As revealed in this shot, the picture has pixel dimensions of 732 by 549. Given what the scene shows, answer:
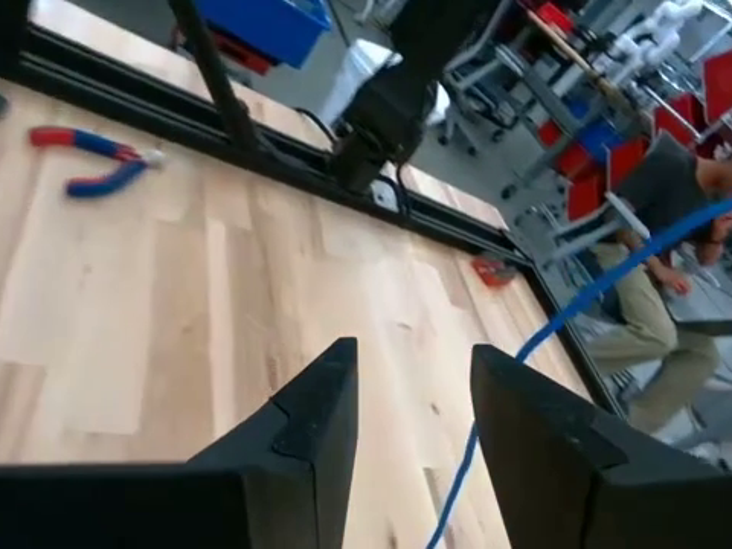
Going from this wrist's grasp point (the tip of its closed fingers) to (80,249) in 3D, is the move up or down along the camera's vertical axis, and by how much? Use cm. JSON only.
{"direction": "up", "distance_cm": 3.7}

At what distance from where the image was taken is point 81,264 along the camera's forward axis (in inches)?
13.56

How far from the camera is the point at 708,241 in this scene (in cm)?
225.2

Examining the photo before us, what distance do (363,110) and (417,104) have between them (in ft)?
0.199

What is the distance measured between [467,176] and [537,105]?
93.8cm

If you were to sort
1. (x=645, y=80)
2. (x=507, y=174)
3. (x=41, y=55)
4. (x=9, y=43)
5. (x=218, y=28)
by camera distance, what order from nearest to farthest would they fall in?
(x=9, y=43) < (x=41, y=55) < (x=218, y=28) < (x=645, y=80) < (x=507, y=174)

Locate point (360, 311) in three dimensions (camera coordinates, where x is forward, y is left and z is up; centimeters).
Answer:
(49.2, 0.5, -3.7)

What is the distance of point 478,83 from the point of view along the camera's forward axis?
11.440 ft

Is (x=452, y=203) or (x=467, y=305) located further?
(x=452, y=203)

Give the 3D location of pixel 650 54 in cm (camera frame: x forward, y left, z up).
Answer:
(296.4, -173.0, 134.0)

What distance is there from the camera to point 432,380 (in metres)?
0.489

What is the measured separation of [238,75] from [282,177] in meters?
1.666

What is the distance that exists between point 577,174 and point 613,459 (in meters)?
3.598

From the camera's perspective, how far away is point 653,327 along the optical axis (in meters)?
1.819

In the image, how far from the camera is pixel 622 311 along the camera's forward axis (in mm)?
1959

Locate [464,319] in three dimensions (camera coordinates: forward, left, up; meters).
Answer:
(0.602, -0.120, -0.055)

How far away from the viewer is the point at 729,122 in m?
2.581

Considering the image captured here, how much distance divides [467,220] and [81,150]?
0.525 m

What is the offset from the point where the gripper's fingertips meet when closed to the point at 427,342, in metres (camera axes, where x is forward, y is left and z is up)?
(0.417, -0.054, -0.053)

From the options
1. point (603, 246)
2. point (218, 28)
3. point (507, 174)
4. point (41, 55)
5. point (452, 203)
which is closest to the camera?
point (41, 55)

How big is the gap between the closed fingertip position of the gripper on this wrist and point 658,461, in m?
0.055

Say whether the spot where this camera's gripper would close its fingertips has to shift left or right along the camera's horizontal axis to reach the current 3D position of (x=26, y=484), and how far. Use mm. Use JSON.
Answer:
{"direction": "left", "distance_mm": 35}

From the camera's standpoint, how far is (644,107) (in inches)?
117.48

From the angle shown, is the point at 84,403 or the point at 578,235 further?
the point at 578,235

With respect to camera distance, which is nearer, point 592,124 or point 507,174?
point 592,124

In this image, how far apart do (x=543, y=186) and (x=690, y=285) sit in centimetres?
171.6

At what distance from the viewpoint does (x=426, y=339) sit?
20.78 inches
